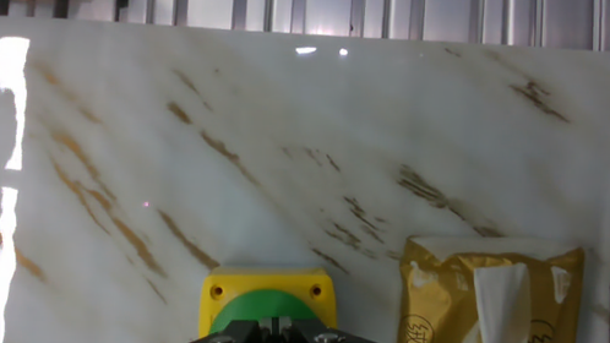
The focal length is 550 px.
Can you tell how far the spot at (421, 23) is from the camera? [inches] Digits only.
14.9
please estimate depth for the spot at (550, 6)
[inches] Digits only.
15.1
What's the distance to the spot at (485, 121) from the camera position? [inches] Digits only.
14.7
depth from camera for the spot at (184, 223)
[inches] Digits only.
14.2
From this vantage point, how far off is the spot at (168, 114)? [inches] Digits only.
14.4
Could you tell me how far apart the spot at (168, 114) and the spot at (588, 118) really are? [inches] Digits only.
11.0
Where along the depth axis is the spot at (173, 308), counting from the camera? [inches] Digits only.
14.0
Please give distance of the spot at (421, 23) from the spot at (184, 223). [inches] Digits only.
8.2
